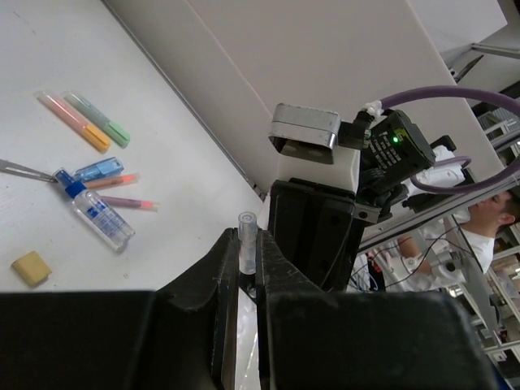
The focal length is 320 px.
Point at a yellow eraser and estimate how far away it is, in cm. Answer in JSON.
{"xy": [33, 270], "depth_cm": 34.6}
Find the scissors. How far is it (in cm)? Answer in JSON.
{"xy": [8, 166], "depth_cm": 38.5}
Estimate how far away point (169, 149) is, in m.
0.667
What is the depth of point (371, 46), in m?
0.718
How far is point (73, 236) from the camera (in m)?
0.413
